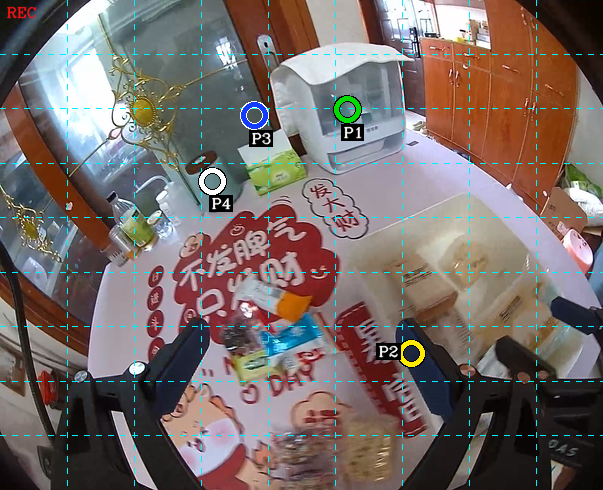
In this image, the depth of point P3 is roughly 54 cm.
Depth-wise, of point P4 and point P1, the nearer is point P1.
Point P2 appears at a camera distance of 9 cm.
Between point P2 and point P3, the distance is 64 cm.
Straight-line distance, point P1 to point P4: 35 cm.
